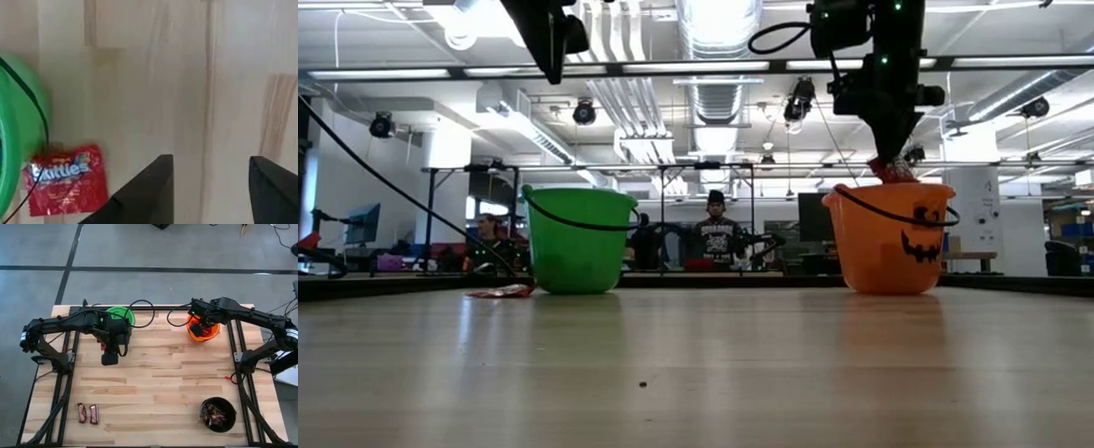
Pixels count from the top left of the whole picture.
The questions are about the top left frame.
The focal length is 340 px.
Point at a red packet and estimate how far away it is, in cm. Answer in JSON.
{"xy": [67, 180], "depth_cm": 33.8}
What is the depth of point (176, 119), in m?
0.34
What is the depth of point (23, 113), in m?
0.24
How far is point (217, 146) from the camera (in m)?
0.34
